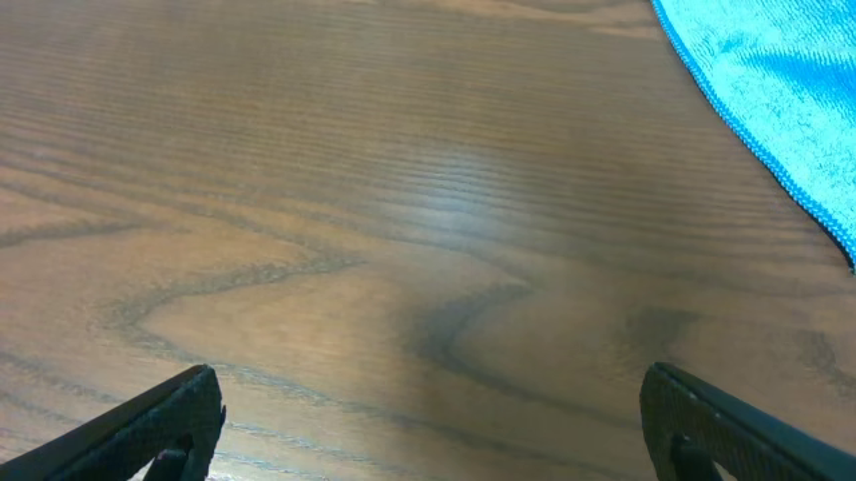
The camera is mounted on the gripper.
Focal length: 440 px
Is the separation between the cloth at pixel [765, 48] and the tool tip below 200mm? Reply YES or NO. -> NO
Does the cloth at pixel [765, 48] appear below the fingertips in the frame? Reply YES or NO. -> NO
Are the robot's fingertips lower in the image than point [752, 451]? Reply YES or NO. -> NO
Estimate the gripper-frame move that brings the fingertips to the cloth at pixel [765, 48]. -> right by 205mm; up by 68mm; forward by 213mm
